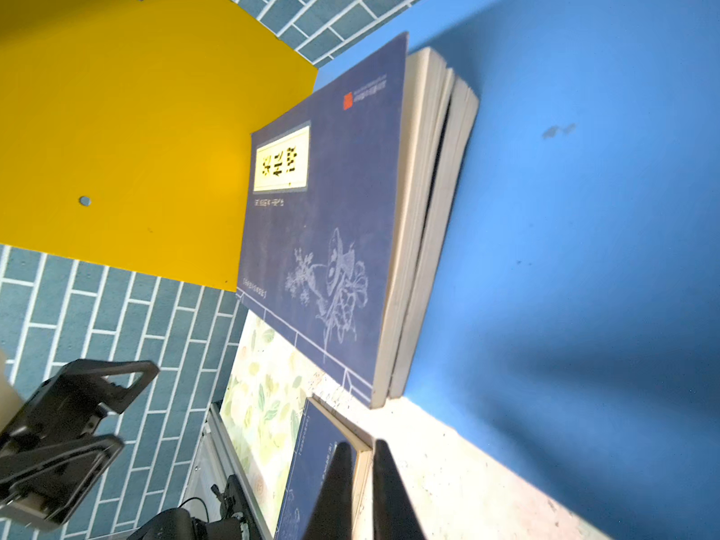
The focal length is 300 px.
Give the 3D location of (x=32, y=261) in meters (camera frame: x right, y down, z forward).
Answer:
(-0.522, -0.013, 0.480)

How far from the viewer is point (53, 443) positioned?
0.246 meters

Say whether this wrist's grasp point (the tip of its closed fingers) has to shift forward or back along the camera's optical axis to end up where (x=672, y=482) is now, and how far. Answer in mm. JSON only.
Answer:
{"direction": "back", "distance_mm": 22}

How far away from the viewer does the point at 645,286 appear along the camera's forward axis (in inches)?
3.25

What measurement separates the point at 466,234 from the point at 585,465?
81 millimetres

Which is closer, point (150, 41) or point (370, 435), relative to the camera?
point (150, 41)

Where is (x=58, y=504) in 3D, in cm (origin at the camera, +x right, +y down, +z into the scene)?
(-21.9, 15.9, 21.2)

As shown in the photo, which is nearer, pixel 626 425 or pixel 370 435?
pixel 626 425

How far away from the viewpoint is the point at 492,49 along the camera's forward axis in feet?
0.452

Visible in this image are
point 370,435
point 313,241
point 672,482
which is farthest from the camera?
point 370,435

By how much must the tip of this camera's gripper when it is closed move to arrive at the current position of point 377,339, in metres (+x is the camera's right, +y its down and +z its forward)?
(0.009, -0.028, 0.026)

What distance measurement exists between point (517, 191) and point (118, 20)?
25.4 centimetres

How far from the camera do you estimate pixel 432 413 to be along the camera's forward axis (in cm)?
12.1

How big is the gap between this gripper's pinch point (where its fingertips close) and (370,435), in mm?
261

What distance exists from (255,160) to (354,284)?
0.163 metres

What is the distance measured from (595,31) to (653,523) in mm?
138

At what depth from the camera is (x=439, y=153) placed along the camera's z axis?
0.126 meters

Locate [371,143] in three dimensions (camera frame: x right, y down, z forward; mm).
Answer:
(5, -48, 126)

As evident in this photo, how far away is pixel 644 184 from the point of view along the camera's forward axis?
0.288ft

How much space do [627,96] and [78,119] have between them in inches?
10.80

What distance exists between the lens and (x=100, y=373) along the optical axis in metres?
0.271

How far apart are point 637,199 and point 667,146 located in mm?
14

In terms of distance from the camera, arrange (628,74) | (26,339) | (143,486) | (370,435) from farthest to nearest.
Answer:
(143,486)
(26,339)
(370,435)
(628,74)

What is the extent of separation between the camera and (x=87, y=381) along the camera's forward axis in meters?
0.272

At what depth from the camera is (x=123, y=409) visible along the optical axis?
0.944 feet

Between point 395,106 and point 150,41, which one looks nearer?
point 395,106

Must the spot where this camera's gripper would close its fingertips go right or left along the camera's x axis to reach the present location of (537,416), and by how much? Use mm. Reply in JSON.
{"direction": "right", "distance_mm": 57}
